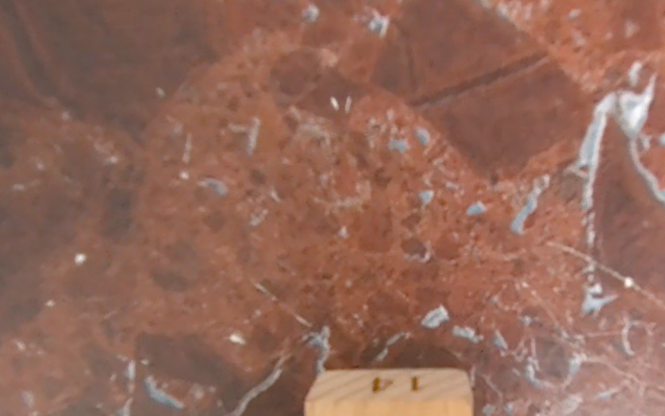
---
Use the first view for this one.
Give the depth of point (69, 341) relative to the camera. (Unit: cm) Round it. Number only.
10
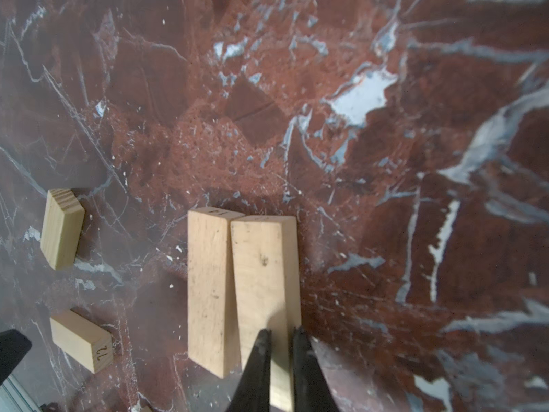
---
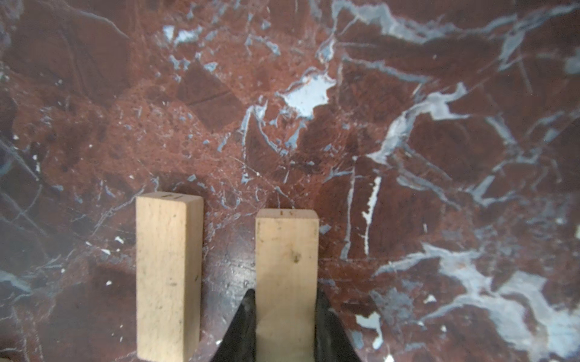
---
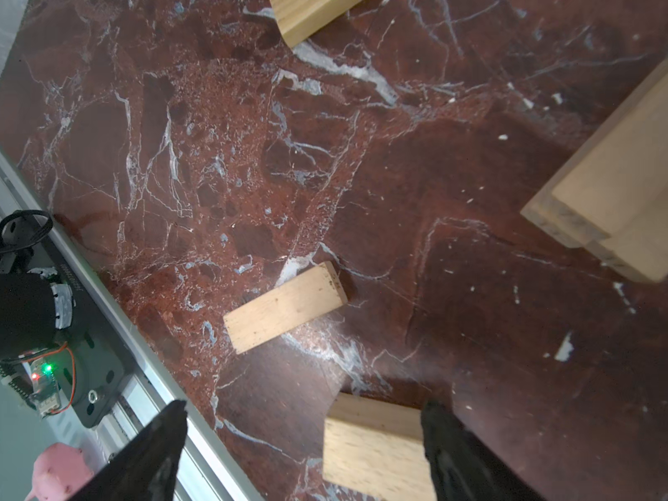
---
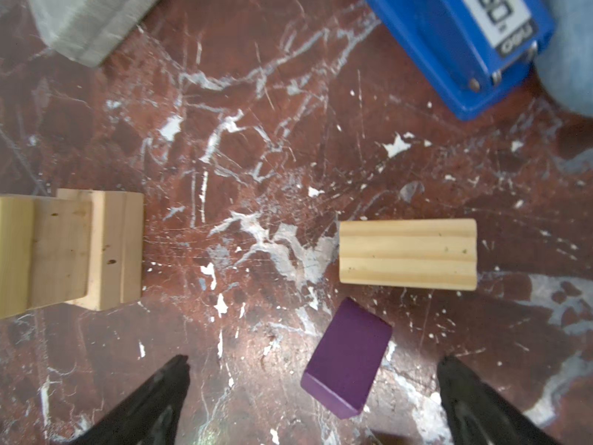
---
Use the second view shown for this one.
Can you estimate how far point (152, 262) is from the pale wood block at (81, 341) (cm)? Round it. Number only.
11
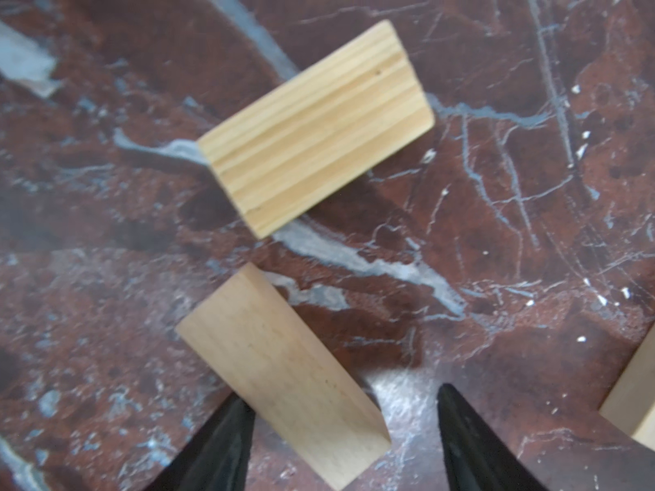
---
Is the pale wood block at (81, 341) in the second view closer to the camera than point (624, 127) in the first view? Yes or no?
No
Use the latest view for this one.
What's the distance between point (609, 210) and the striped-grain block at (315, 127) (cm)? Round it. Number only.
12
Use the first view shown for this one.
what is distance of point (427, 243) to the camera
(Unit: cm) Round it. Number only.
9
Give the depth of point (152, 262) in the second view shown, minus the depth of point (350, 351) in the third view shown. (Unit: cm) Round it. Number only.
9
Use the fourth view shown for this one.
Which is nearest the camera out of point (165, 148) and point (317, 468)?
point (317, 468)
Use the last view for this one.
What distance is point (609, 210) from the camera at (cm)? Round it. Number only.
10
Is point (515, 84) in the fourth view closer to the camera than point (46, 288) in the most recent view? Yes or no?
No
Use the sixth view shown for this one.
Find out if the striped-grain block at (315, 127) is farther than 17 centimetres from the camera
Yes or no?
No
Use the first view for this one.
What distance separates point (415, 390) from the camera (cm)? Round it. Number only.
8
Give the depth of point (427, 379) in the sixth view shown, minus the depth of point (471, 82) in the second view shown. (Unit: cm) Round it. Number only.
4
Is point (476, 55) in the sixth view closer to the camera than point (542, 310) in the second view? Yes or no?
No
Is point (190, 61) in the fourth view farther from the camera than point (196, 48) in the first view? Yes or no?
Yes
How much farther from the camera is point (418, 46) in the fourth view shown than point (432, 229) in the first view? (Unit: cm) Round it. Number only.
7
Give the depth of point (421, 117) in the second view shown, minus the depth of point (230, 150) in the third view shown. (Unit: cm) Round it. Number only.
-2
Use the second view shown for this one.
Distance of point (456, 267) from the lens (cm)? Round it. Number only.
7
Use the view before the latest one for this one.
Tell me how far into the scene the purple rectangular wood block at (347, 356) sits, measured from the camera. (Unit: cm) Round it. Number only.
12
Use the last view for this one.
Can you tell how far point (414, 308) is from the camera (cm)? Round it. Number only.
10
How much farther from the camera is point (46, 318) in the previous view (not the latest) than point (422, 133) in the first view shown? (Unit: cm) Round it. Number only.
16
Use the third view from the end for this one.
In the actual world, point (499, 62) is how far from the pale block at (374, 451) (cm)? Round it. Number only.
19
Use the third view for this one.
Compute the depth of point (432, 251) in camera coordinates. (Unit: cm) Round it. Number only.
9
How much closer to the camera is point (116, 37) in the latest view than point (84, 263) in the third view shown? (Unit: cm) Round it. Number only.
3
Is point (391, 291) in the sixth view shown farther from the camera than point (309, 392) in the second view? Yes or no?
Yes
